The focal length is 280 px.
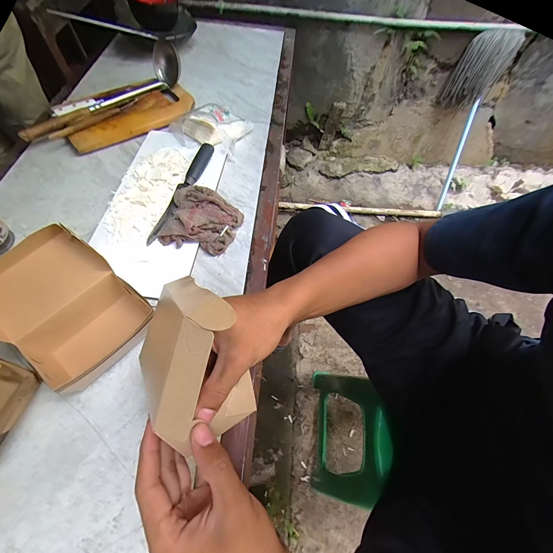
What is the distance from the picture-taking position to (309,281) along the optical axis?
292mm

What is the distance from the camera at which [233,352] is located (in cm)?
23.5

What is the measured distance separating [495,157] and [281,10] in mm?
1245

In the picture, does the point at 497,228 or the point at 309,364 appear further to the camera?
the point at 309,364

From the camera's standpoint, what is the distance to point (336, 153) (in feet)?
4.789

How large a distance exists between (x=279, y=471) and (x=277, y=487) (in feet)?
0.128

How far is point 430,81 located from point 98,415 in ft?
4.900

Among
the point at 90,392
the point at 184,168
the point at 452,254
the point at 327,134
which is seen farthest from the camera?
the point at 327,134

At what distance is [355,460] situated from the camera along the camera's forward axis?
887mm

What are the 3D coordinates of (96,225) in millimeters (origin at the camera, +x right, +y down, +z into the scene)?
(-320, -91, 505)

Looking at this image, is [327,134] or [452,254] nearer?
[452,254]

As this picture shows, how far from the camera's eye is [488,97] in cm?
115.5

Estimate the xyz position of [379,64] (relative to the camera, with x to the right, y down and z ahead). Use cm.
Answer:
(39.8, -82.4, 110.3)

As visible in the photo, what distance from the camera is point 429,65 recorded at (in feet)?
3.556

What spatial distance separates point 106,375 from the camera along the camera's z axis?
1.291 feet

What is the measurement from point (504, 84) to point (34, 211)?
1.578 m

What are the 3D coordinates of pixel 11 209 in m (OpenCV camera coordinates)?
(-0.482, -0.122, 0.517)

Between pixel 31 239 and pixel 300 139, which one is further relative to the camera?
pixel 300 139

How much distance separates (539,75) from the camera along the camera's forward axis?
1.070 metres

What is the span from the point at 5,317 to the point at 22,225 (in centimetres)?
22.7

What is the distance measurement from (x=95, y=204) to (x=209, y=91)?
421 mm

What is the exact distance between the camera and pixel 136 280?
45.0 centimetres

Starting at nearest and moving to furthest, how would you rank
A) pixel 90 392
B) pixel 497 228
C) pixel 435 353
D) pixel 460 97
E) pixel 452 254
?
1. pixel 497 228
2. pixel 452 254
3. pixel 90 392
4. pixel 435 353
5. pixel 460 97
